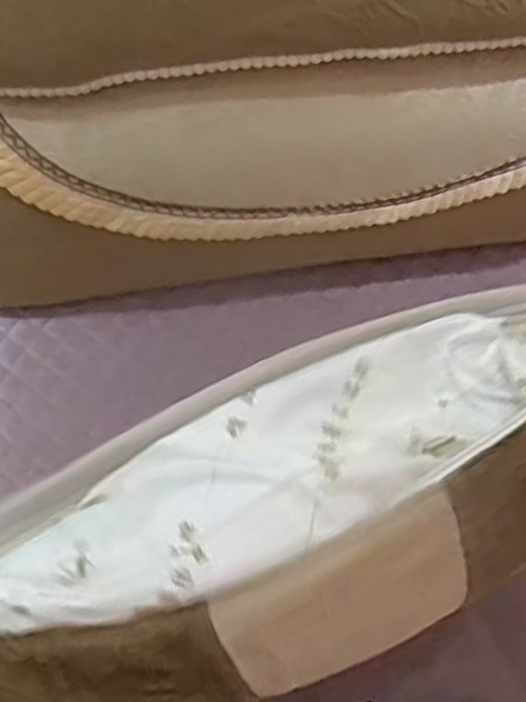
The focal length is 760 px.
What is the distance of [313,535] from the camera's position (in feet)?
1.422

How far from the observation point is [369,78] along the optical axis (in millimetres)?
694

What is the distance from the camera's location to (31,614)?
42.1 centimetres

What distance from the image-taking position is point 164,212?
2.512 feet

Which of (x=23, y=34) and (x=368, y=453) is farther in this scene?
(x=23, y=34)

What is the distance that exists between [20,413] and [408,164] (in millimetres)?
534

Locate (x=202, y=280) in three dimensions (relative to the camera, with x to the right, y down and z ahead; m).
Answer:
(-0.073, -0.089, 0.927)

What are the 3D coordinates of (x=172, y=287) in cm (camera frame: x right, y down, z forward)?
(-11.0, -8.0, 92.7)

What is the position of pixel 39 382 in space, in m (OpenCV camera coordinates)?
(-0.267, 0.034, 0.933)

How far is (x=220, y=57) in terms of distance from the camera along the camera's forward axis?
63.0cm

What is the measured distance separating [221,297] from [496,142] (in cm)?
38.6

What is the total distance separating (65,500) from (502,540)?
27.1 centimetres

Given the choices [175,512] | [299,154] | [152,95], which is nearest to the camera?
[175,512]

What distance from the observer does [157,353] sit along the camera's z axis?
94.3 cm

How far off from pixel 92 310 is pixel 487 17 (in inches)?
22.79

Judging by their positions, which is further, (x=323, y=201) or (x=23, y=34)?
(x=323, y=201)

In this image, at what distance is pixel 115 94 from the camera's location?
0.667 metres

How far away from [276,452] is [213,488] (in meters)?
0.042

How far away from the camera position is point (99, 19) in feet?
1.884

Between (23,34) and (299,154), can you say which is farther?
(299,154)

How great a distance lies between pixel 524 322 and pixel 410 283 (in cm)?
50.5

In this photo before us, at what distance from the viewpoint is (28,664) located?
1.455 ft

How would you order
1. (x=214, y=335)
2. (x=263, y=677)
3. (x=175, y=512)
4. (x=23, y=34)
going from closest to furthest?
(x=175, y=512) < (x=263, y=677) < (x=23, y=34) < (x=214, y=335)
